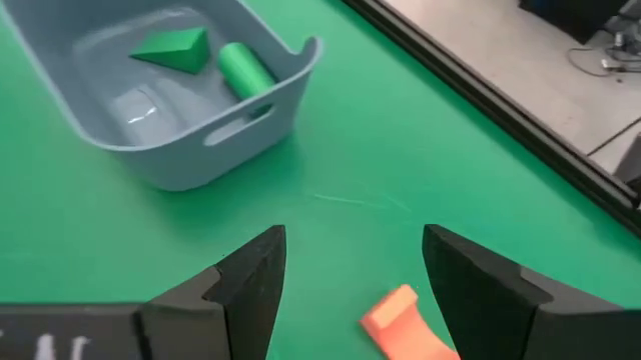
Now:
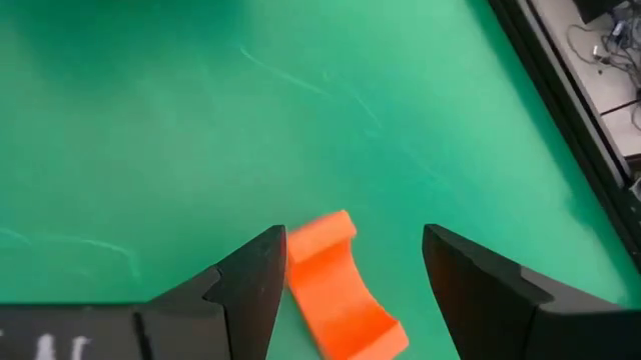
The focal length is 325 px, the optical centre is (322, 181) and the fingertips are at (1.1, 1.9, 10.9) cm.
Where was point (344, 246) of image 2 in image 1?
[412, 309]
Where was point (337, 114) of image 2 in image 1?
[380, 215]
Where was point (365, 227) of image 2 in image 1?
[424, 293]
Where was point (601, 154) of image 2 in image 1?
[603, 188]
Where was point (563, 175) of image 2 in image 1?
[583, 214]
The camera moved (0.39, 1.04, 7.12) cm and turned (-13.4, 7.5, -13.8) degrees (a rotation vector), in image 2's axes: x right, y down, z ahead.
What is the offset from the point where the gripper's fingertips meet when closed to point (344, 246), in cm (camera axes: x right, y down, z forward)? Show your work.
Same point in image 1: (412, 309)
Lens distortion: small
Corrected for the turn = (412, 309) rotated by (13.4, -7.5, 13.8) degrees = (342, 237)
Shift in y = 237 - 246 = -9 px, too small to triangulate
Depth by eye ≈ 13.0 cm
Right of the camera = (x - centre x) · depth / focal length = (344 - 322) · 13.0 / 325 = 0.9 cm
Down from the camera = (y - centre y) · depth / focal length = (246 - 181) · 13.0 / 325 = 2.6 cm
Offset = (right, down, depth) - fingertips = (0.9, 2.6, 13.0) - (1.1, 1.9, 10.9) = (-0.2, 0.7, 2.1) cm
Between the fingers? no
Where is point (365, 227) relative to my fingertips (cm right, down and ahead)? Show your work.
Same point in image 1: (424, 293)
Lens distortion: small
Corrected for the turn = (424, 293) rotated by (13.4, -7.5, 13.8) degrees = (357, 226)
Shift in x = 357 - 365 = -8 px, too small to triangulate
Depth by eye ≈ 15.4 cm
Right of the camera = (x - centre x) · depth / focal length = (365 - 322) · 15.4 / 325 = 2.0 cm
Down from the camera = (y - centre y) · depth / focal length = (227 - 181) · 15.4 / 325 = 2.2 cm
Offset = (right, down, depth) - fingertips = (2.0, 2.2, 15.4) - (1.1, 1.9, 10.9) = (0.9, 0.3, 4.5) cm
Between the fingers? no
